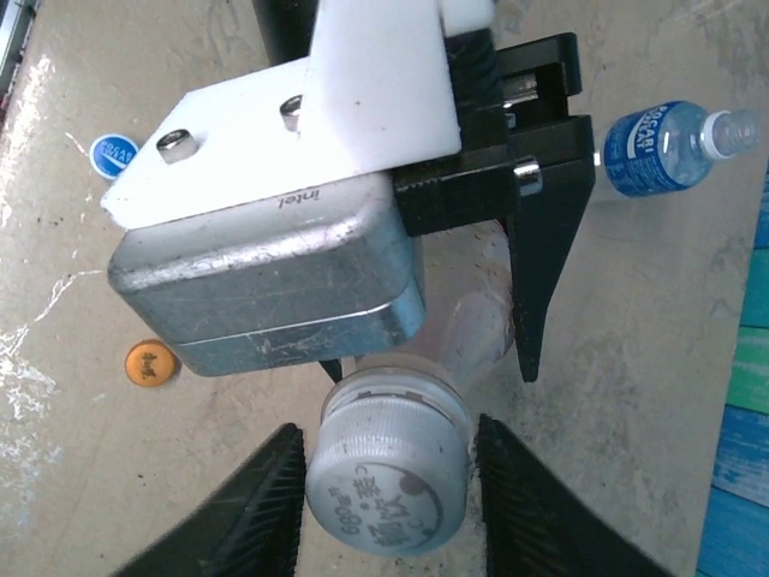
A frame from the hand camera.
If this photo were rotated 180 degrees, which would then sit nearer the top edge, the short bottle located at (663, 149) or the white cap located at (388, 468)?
The white cap.

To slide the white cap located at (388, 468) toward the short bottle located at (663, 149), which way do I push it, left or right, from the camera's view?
Right.

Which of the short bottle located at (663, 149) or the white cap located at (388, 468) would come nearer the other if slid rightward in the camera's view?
The white cap.

